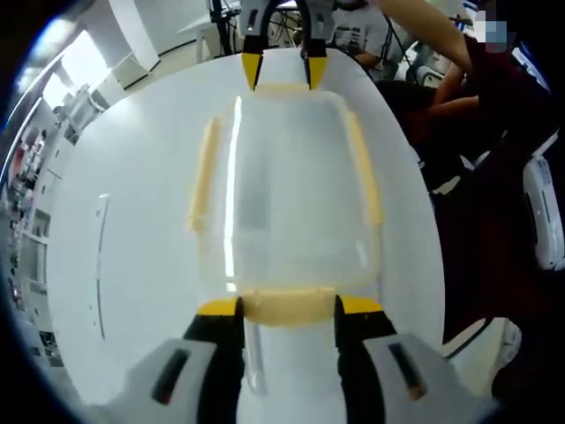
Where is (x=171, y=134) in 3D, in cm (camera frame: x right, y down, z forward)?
(-21.7, -14.5, 28.1)

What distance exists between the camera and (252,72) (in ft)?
0.53

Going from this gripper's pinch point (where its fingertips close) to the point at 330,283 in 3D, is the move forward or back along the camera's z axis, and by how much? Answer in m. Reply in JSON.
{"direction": "forward", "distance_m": 0.048}

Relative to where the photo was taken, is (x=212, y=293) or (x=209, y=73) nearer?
(x=212, y=293)

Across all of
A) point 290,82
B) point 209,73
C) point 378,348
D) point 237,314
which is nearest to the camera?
point 378,348

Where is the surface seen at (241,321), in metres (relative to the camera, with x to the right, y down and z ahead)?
(-0.026, 0.062, 0.091)

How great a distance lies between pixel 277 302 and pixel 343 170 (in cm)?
16.8

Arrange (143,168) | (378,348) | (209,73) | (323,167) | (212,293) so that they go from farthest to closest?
1. (209,73)
2. (143,168)
3. (323,167)
4. (212,293)
5. (378,348)

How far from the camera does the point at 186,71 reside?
0.39 m

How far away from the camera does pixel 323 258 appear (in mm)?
182

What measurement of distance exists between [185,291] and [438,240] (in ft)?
1.11

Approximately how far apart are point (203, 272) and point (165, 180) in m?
0.16

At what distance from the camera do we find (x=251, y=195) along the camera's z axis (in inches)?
8.23

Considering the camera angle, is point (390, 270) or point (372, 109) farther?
point (372, 109)

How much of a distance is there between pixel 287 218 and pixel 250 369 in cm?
18.6

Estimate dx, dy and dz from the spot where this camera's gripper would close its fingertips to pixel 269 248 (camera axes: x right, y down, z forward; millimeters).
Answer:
(-15, -12, 65)

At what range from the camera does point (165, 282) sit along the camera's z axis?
19.4 centimetres

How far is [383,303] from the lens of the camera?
6.89 inches

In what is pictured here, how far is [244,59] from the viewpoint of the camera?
5.76 inches

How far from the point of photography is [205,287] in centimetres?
18.6

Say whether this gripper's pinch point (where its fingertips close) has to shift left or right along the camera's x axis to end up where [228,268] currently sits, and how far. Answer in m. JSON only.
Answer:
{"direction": "left", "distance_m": 0.058}

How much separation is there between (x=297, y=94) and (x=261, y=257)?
19.5cm

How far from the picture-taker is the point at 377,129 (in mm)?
258

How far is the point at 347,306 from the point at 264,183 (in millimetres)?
161

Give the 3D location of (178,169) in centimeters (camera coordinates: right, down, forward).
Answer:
(-16.8, -6.6, 25.1)

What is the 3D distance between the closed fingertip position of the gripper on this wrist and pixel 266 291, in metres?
0.02

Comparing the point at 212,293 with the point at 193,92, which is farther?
the point at 193,92
